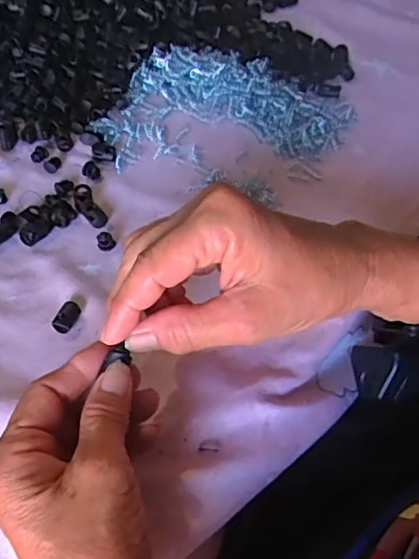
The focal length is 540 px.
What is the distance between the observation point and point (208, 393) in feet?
1.018

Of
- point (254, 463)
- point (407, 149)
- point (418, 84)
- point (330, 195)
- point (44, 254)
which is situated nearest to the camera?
point (254, 463)

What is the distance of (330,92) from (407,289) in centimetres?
28.2

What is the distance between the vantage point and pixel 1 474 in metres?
0.213

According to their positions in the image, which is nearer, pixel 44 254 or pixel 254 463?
pixel 254 463

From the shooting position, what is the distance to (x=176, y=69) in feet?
1.665

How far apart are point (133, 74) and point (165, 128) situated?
2.99 inches

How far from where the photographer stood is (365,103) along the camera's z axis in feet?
1.680

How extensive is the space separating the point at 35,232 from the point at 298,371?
0.674ft

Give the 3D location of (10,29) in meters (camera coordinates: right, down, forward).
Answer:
(-0.187, -0.231, 0.495)

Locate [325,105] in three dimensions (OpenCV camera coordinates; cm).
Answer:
(9.6, -14.9, 50.2)

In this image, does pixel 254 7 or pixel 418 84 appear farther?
pixel 254 7

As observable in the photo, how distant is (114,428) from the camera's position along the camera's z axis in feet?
0.775

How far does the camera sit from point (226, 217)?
9.88 inches

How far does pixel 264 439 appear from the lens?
1.008 ft

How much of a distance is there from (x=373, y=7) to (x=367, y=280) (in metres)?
0.463

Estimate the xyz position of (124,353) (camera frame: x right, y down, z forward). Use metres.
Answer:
(-0.044, 0.038, 0.268)

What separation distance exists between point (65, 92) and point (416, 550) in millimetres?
433

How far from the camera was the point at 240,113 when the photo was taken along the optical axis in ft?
1.603

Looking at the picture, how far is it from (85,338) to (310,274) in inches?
5.98

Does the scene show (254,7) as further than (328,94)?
Yes

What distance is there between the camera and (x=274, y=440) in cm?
30.9

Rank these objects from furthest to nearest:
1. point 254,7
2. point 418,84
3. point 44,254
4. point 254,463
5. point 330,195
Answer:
point 254,7
point 418,84
point 330,195
point 44,254
point 254,463
